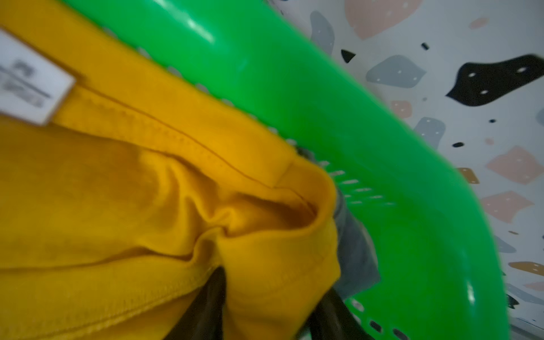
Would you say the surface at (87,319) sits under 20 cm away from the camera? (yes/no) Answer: Yes.
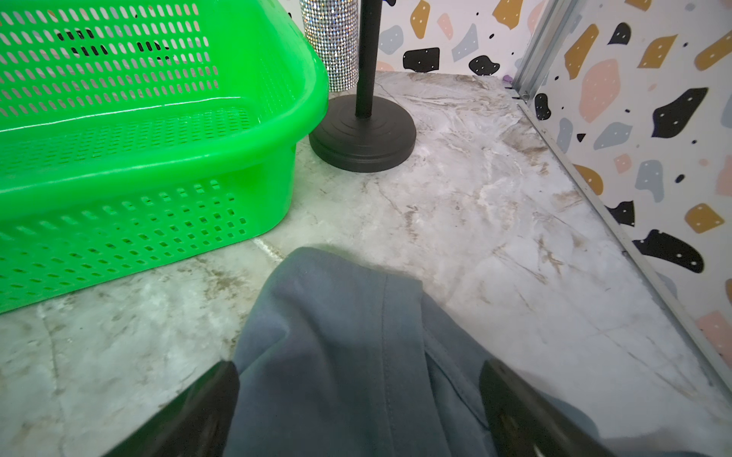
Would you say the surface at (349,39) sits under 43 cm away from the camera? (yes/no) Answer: Yes.
